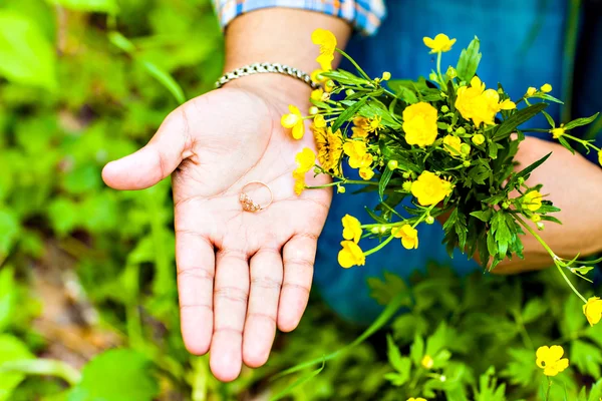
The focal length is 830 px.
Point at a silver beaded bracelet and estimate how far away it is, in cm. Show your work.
Pixel: (265, 70)
Opposite edges: (218, 79), (319, 85)
Size in pixels = √((319 - 218)² + (85 - 79)²) = 101 px
Real size ≈ 6.4 cm
Distance = focal length × real size / size in pixels = 830 × 6.4 / 101 = 52.6 cm
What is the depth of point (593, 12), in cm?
56.9
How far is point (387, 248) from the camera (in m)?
0.583
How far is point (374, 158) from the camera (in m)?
0.405
